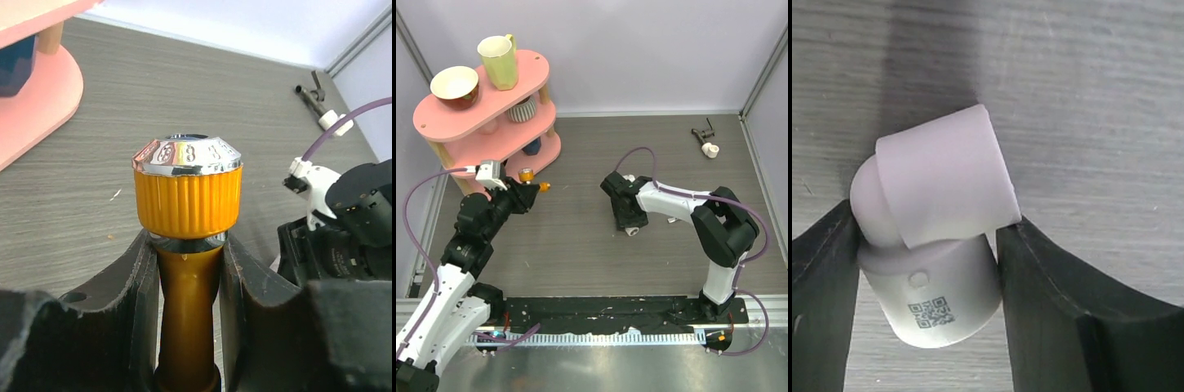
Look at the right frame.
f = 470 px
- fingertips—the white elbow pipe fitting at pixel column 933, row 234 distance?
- 2.3 cm.
